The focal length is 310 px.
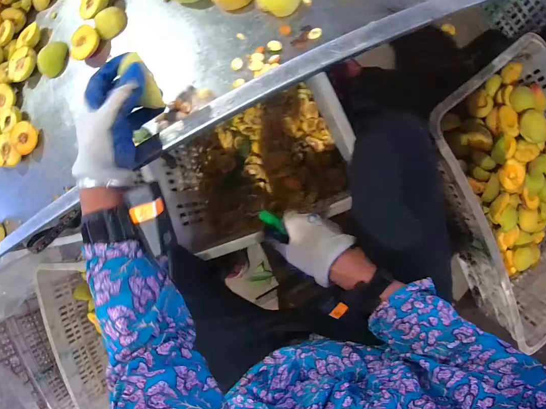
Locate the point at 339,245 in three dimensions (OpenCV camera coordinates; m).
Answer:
(0.081, 0.050, 0.369)

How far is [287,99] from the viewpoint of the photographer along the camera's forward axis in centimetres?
70.3

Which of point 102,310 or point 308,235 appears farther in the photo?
point 308,235

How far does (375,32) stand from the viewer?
0.275 m

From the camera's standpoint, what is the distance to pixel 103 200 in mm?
267

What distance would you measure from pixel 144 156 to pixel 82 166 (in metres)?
0.082

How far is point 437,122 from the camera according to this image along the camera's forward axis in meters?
0.428

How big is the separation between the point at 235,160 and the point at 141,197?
1.452 feet

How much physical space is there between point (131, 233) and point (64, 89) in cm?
32.7

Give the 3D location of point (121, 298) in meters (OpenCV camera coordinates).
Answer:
(-0.138, 0.090, 0.256)

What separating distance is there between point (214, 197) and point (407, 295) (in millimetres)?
492

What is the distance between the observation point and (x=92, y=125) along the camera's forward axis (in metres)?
0.253

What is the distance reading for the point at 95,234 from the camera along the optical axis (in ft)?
0.861

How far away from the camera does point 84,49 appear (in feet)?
1.206

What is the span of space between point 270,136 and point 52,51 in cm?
48.6

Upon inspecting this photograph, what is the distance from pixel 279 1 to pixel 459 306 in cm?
103.6

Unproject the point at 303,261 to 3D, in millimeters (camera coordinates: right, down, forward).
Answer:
(39, 71, 380)

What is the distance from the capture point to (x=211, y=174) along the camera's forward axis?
0.712 meters

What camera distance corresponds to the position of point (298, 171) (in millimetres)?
652
